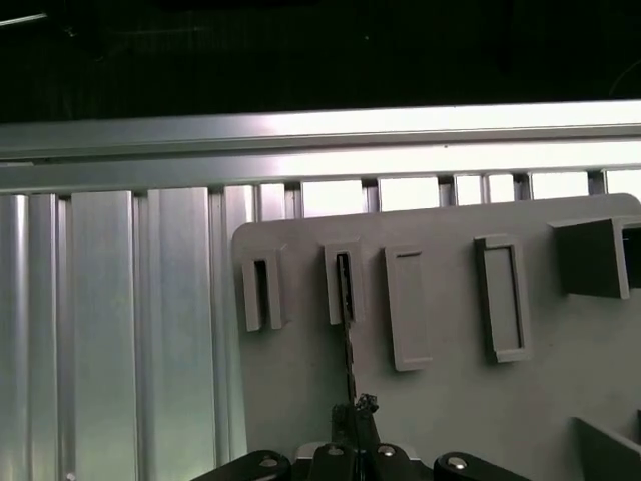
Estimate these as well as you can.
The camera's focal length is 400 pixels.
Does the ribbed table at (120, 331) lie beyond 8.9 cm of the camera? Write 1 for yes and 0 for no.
1

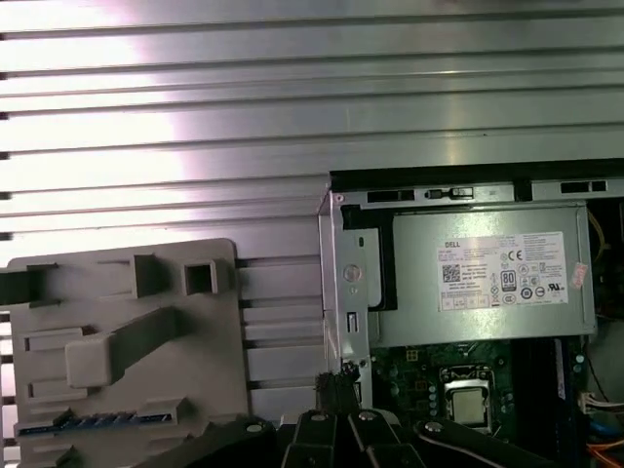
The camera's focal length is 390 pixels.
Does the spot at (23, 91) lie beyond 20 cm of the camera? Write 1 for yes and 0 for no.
1

